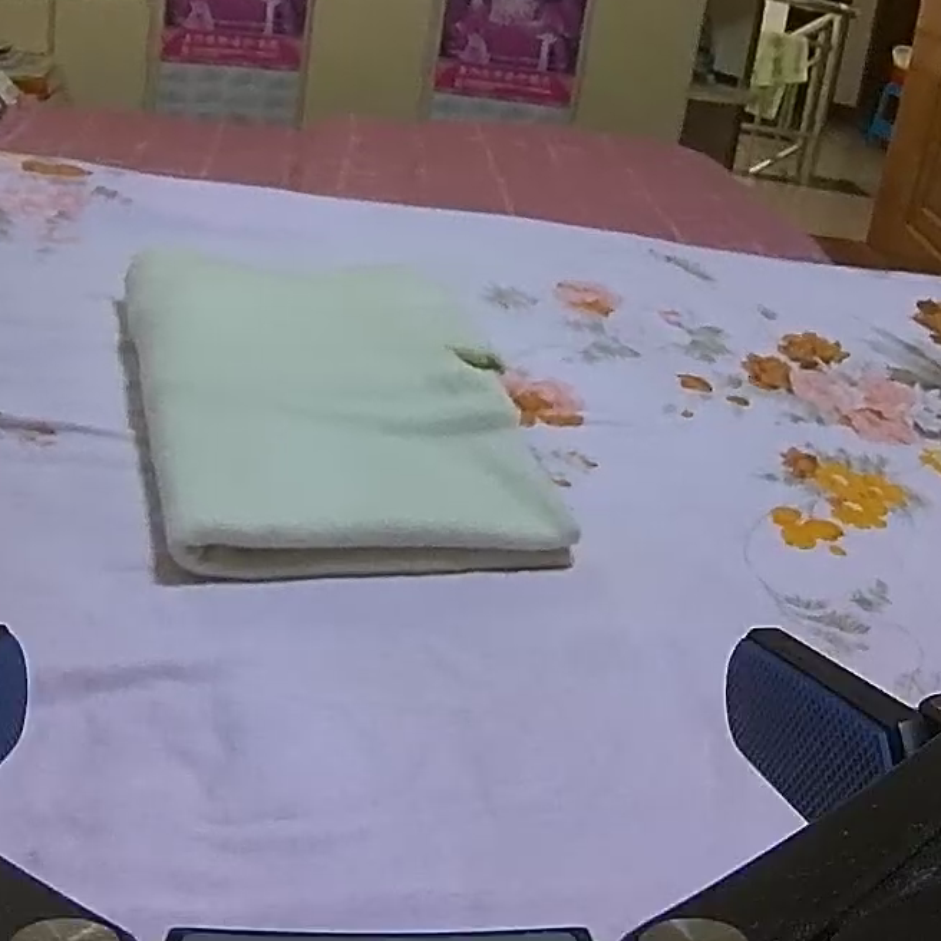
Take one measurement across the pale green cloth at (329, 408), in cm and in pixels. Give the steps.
Real span ≈ 18.4 cm
Edges: (143, 416), (513, 402)
Span in pixels = √((513 − 143)² + (416 − 402)²) = 370 px
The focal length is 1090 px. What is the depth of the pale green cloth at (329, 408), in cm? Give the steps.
Distance from the camera = focal length × real span / span in pixels = 1090 × 18.4 / 370 = 54.2 cm
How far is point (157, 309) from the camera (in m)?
0.594
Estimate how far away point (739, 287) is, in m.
0.852
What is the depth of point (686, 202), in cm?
203.6
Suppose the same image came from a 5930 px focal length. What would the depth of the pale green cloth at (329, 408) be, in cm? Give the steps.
Distance from the camera = focal length × real span / span in pixels = 5930 × 18.4 / 370 = 294.9 cm
